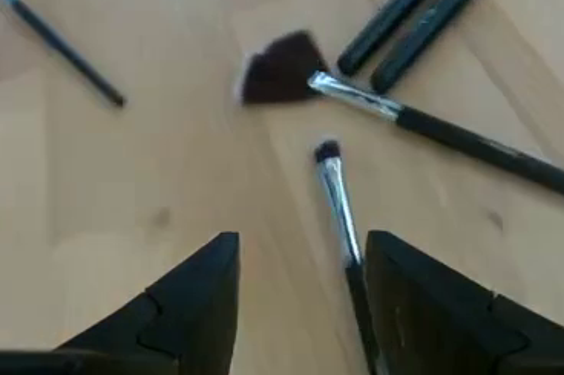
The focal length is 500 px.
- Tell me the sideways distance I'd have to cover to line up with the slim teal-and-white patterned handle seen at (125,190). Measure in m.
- I can't see the slim teal-and-white patterned handle here.
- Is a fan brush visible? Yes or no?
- Yes.
